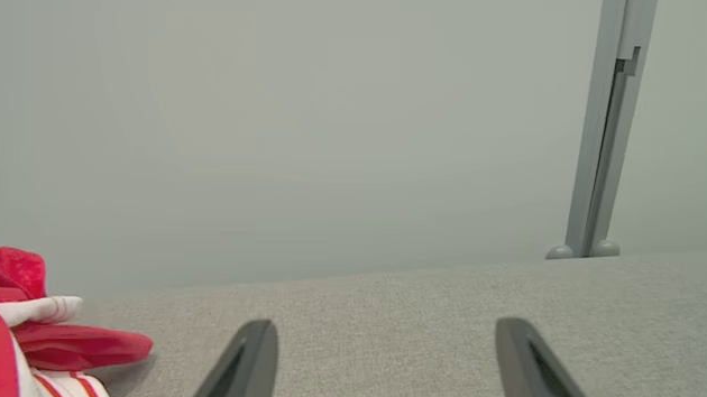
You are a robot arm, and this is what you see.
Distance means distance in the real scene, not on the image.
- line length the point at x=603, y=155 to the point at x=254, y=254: 19.0 inches
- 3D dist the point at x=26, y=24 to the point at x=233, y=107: 8.8 inches
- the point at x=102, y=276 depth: 29.0 inches
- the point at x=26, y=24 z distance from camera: 25.0 inches
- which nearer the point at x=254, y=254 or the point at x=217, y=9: the point at x=217, y=9
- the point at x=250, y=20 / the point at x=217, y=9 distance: 1.4 inches
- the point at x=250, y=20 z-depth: 25.5 inches
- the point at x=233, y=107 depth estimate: 26.6 inches
